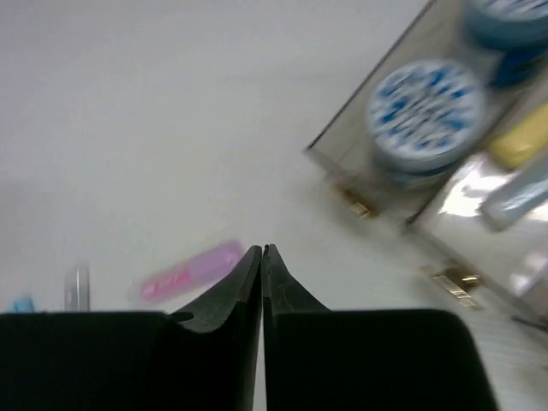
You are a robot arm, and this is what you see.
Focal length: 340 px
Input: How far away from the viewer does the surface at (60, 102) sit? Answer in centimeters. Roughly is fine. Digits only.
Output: 42
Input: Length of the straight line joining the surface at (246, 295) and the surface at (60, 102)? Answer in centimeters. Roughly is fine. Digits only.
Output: 45
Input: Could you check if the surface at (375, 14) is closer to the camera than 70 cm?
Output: Yes.
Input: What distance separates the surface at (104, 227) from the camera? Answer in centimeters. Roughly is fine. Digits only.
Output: 35
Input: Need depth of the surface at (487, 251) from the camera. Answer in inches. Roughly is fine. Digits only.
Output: 9
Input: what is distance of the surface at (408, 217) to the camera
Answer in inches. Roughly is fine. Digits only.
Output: 10
